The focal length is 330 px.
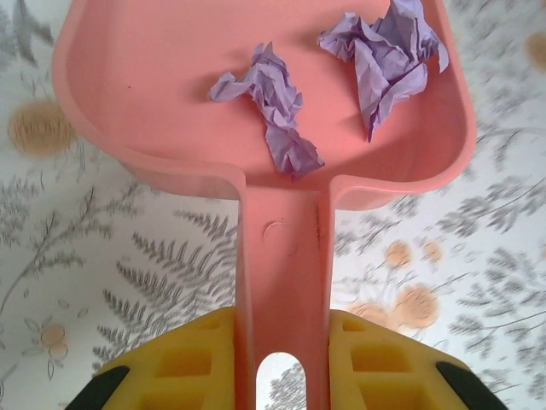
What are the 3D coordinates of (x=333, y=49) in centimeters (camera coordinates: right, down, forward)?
(2.4, -6.5, 13.9)

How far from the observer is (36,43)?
224 mm

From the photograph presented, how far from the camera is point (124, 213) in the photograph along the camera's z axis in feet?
0.69

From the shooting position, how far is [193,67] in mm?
131

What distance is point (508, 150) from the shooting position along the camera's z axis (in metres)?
0.27

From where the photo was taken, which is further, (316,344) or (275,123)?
(275,123)

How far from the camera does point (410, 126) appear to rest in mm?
138

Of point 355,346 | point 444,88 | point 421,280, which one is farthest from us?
point 421,280

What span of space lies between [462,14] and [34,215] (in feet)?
1.20

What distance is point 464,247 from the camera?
0.24 metres

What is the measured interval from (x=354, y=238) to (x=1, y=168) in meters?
0.23

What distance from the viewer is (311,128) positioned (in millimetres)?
134

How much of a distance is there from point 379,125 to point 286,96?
3.9 centimetres

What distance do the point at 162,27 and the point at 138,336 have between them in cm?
16.9

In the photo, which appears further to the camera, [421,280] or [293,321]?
[421,280]

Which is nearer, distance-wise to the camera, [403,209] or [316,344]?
[316,344]

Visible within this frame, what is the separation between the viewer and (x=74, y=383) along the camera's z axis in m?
0.19

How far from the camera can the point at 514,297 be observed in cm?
24.3

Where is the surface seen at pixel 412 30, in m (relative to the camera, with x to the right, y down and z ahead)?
(0.054, -0.069, 0.129)

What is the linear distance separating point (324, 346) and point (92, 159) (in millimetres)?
202

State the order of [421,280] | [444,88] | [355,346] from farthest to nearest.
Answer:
[421,280] > [444,88] > [355,346]

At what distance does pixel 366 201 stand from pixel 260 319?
0.05 meters

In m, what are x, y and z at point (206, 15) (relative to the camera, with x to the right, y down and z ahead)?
(-0.029, -0.078, 0.136)
